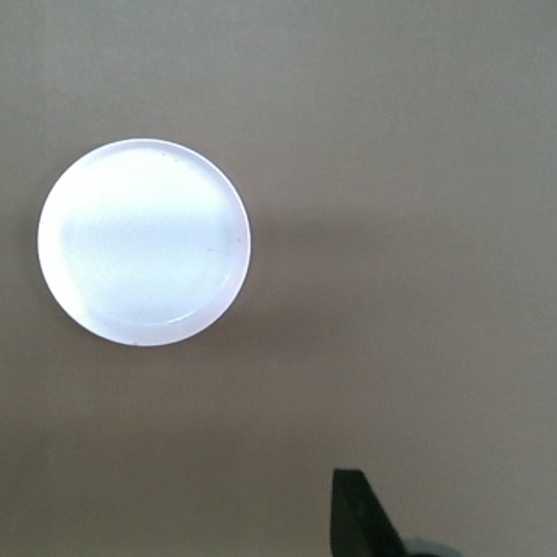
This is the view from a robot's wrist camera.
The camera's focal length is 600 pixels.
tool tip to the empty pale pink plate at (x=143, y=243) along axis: 383 millimeters
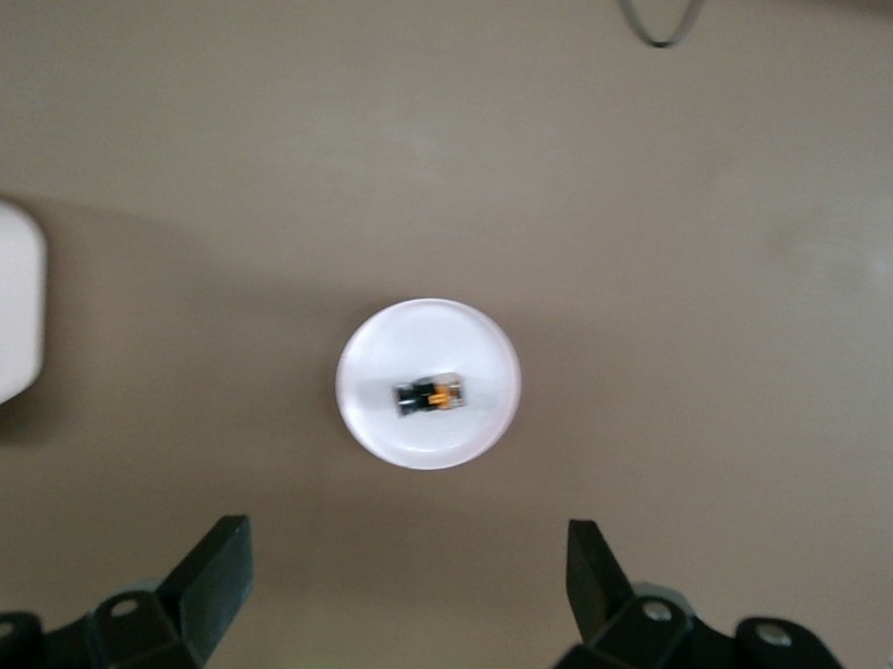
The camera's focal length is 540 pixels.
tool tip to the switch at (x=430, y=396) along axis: 378 millimeters
